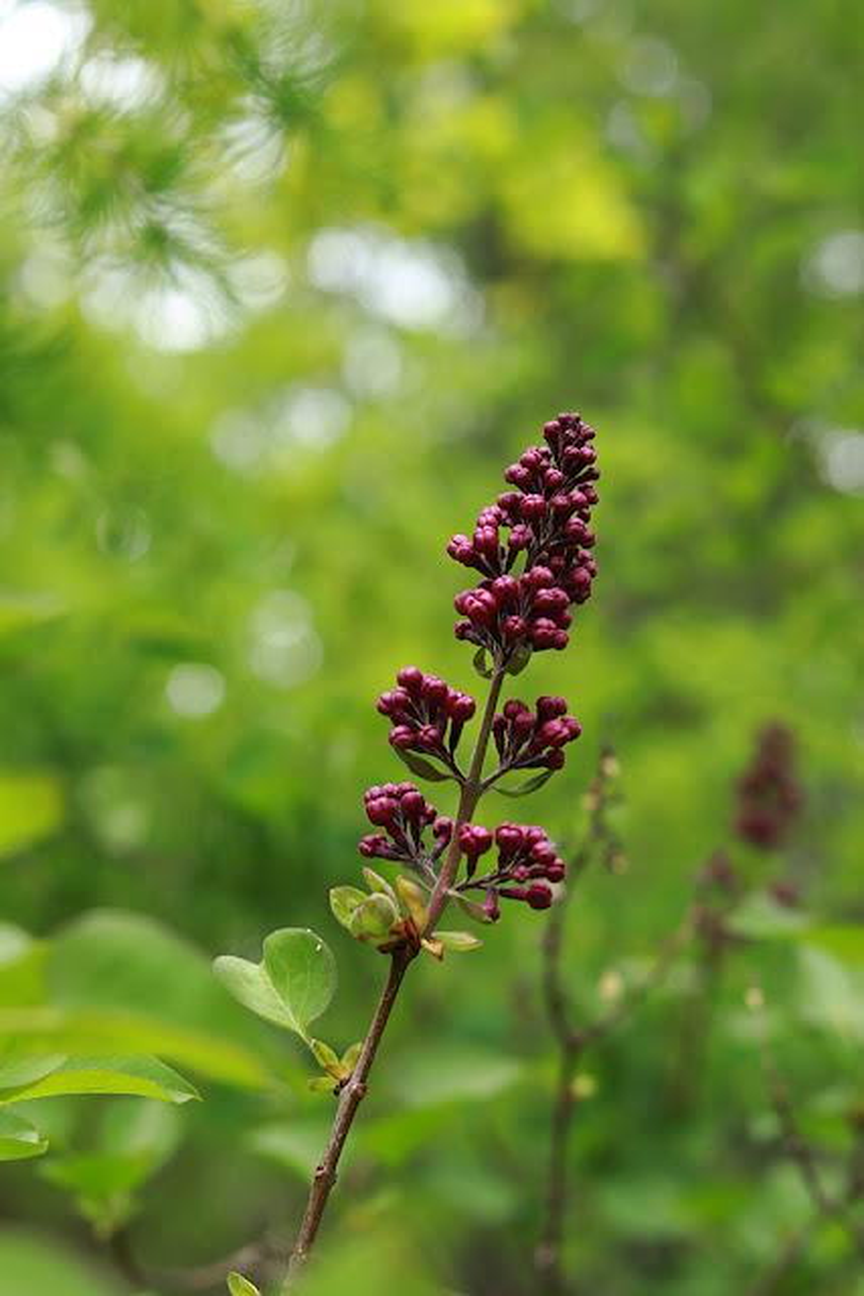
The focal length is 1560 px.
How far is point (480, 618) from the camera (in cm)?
34.3
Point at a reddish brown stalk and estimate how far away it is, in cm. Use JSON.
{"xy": [385, 1003], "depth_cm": 30.2}
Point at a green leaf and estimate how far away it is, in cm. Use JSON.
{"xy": [284, 979], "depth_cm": 33.7}
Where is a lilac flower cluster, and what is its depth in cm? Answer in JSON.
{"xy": [510, 636], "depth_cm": 33.8}
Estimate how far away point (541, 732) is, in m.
0.349
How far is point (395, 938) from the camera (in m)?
0.317
